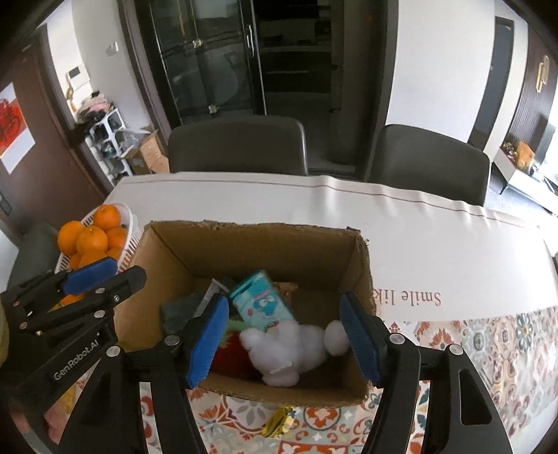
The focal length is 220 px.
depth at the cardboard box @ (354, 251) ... 207 mm
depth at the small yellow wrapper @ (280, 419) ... 184 mm
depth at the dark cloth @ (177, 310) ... 234 mm
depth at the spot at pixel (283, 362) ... 169 mm
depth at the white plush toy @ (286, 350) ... 175 mm
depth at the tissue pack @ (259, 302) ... 235 mm
